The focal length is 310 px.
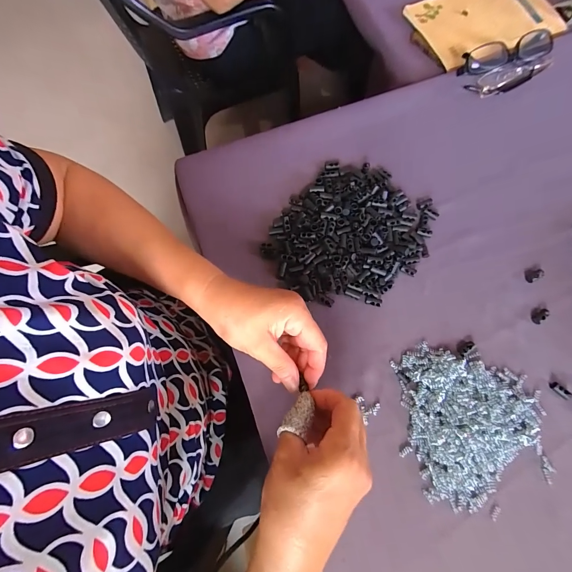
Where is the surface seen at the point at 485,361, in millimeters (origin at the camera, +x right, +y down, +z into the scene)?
(218, 82, 338)

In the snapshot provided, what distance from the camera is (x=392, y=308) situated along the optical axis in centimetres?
35.5

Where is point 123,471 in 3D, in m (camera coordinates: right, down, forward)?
(-0.112, 0.128, 0.214)

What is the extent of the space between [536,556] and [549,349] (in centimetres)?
19.9

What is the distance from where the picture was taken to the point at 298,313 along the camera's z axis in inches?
10.48

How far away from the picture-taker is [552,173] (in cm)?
41.2

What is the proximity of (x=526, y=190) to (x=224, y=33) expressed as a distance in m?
0.60

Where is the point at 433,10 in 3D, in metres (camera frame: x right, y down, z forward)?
(0.234, -0.436, 0.491)

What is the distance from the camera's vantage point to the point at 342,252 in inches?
14.59

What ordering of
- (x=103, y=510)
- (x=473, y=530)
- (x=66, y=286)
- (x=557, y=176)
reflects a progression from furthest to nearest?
(x=557, y=176), (x=473, y=530), (x=66, y=286), (x=103, y=510)

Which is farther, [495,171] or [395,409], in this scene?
[495,171]

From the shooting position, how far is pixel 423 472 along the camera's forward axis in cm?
31.1

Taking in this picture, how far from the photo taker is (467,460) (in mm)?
305

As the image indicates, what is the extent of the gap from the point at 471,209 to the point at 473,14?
342 millimetres

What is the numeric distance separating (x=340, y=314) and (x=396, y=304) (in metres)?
0.07

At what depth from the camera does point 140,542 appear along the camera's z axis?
210 millimetres

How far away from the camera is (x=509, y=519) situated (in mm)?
300

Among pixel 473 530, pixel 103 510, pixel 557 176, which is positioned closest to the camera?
pixel 103 510

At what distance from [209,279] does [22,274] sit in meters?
0.13

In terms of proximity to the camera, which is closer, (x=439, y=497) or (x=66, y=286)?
(x=66, y=286)

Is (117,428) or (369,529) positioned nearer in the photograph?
(117,428)

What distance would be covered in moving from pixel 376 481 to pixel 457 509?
7.9cm

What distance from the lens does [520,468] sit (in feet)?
1.02
